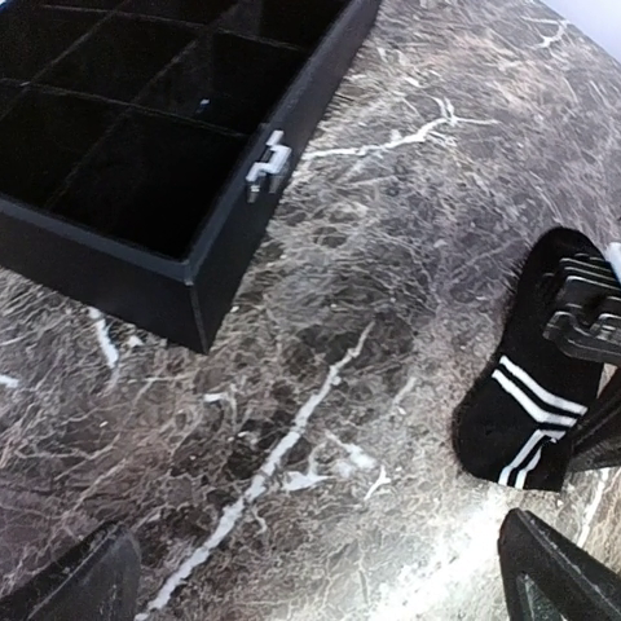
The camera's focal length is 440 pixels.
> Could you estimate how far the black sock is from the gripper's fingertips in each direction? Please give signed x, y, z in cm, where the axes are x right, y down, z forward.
[11.9, -1.0, 12.7]
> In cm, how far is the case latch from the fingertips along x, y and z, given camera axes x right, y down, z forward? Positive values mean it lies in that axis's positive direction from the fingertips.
[-1.7, -11.0, 7.3]
